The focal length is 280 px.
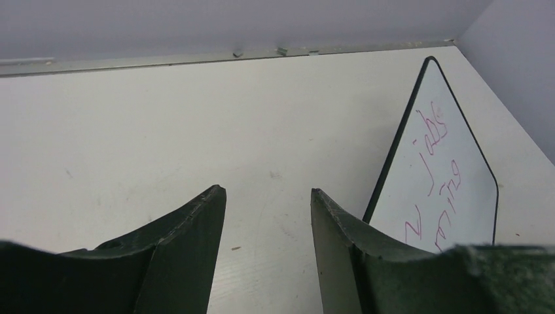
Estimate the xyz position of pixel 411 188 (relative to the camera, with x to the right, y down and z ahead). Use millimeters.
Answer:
(148, 31, 309)

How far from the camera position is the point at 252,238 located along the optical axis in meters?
0.405

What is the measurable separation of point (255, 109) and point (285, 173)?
0.136 metres

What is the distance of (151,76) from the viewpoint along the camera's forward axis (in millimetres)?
507

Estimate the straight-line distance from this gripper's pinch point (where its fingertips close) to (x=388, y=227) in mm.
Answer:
173

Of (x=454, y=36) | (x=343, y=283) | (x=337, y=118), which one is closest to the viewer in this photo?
(x=343, y=283)

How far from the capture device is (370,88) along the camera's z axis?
2.007 feet

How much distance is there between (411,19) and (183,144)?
0.610 meters

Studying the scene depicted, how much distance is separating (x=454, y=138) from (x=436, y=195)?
11.7cm

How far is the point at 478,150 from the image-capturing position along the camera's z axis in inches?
18.40

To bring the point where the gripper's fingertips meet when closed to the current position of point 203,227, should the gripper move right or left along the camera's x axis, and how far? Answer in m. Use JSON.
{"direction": "left", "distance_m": 0.022}

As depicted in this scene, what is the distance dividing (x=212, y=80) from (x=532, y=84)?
2.406 feet

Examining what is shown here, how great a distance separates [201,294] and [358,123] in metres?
0.503

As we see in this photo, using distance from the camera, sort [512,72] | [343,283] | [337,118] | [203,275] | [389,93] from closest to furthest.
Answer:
[343,283], [203,275], [337,118], [389,93], [512,72]

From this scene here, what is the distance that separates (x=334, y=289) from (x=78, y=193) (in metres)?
0.415

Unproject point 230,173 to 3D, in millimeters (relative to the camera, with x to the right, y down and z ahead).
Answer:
(-72, 20, 446)

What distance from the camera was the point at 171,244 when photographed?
7.7cm

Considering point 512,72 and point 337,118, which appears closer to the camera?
point 337,118

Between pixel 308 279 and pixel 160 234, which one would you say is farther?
pixel 308 279

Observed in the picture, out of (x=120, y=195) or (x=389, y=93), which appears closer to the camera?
(x=120, y=195)

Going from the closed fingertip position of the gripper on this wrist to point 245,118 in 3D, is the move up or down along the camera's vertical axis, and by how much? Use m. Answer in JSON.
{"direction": "up", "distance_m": 0.091}

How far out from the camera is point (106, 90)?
18.64 inches

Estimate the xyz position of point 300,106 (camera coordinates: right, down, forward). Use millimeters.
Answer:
(48, -103, 544)

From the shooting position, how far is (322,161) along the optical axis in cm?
49.3

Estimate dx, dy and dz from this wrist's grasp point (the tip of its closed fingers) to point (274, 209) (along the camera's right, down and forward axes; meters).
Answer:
(0.003, 0.058, 0.283)

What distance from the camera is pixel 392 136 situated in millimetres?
556

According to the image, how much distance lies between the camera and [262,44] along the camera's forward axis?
2.002 ft
